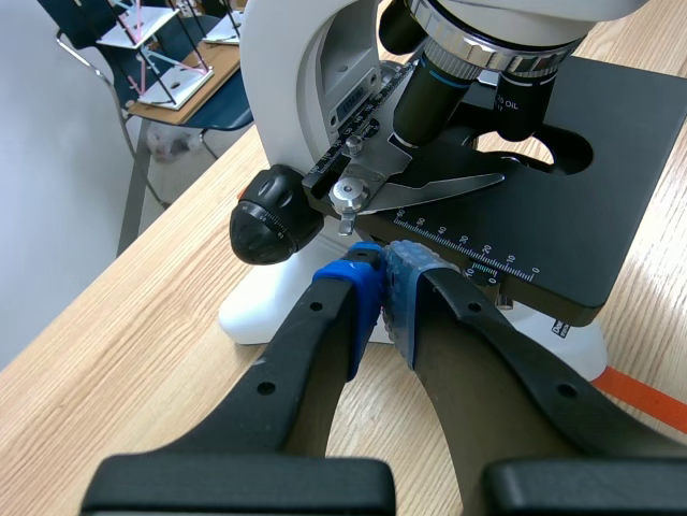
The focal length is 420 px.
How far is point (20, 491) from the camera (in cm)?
33.2
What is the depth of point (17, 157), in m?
1.060
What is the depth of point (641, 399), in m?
0.293
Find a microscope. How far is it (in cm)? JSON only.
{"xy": [370, 140], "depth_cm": 20.5}
